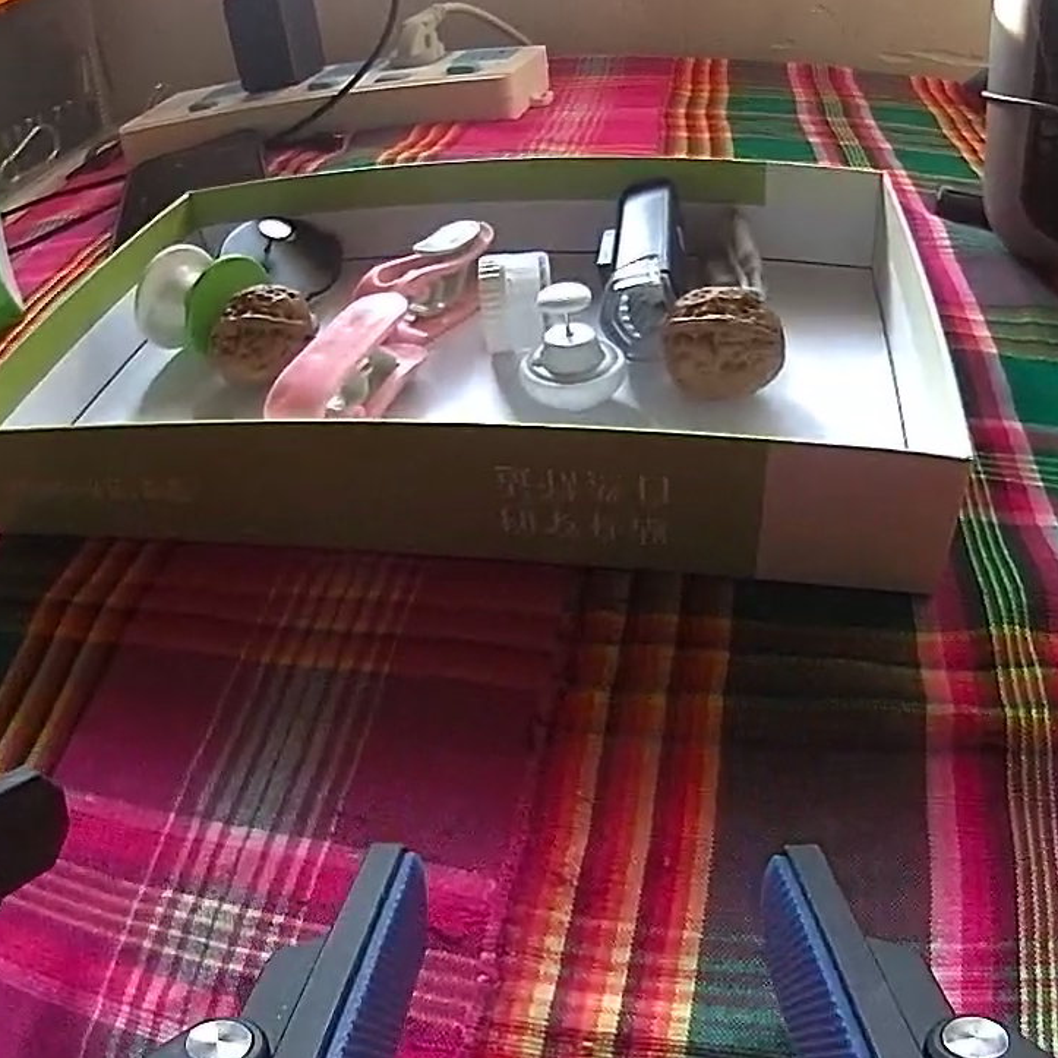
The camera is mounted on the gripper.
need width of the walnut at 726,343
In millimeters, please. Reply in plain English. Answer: Side to side, the width of the walnut at 726,343 is about 29 mm.
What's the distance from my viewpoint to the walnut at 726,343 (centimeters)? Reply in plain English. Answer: In camera coordinates, the walnut at 726,343 has a depth of 20.1 cm.
